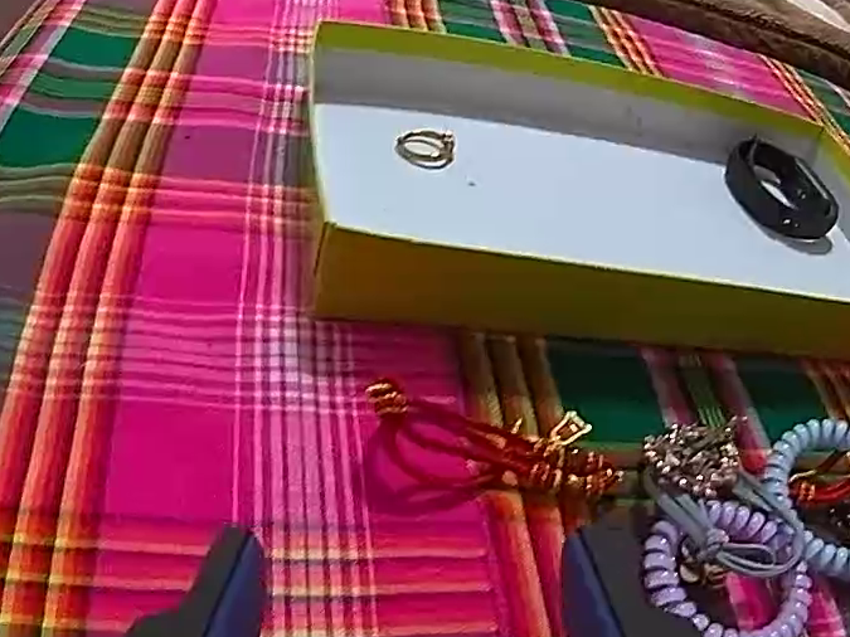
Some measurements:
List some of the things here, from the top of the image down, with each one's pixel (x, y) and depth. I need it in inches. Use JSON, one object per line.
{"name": "gold ring", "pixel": [427, 149], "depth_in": 12.0}
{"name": "black wristband", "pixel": [775, 186], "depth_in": 14.3}

